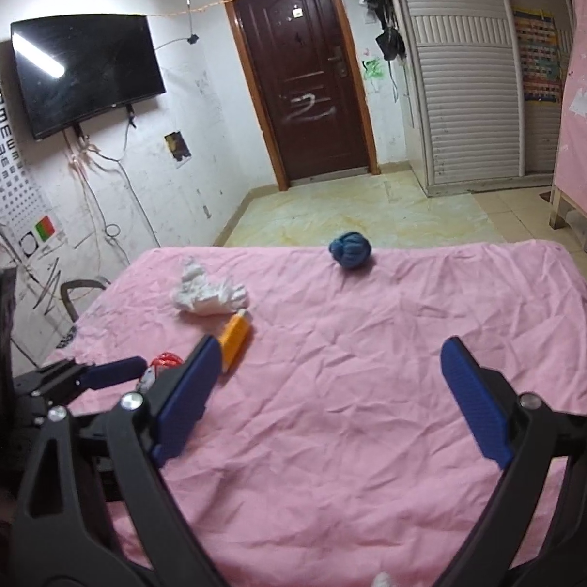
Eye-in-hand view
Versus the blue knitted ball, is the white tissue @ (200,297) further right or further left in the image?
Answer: Left.
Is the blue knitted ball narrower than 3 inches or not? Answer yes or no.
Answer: Yes.
